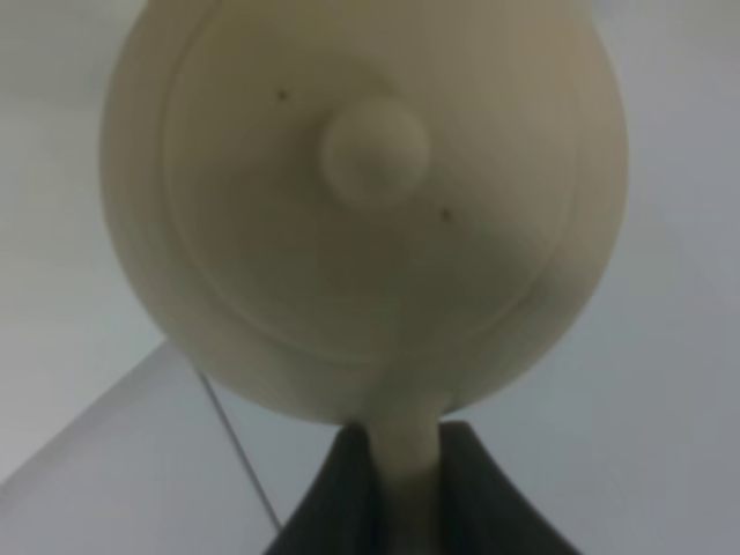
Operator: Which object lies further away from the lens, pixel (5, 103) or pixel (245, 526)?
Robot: pixel (245, 526)
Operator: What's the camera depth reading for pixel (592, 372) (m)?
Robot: 0.324
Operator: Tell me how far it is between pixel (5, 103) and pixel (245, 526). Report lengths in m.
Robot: 0.235
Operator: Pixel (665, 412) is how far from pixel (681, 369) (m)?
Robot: 0.021
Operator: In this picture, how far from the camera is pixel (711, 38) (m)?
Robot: 0.309
